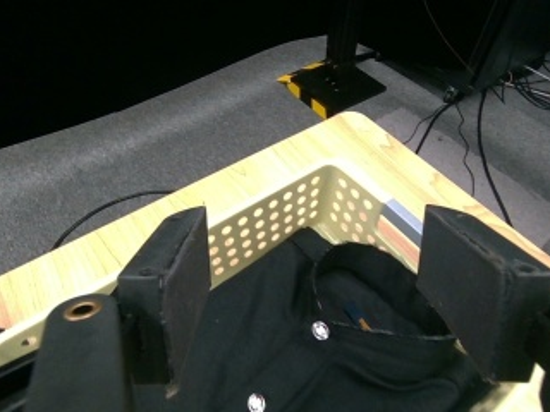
Find the depth of the basket wall at (277, 224).
approximately 333 mm

Find the depth of the shirt at (277, 352).
approximately 258 mm

Find the depth of point (117, 165).
approximately 1349 mm

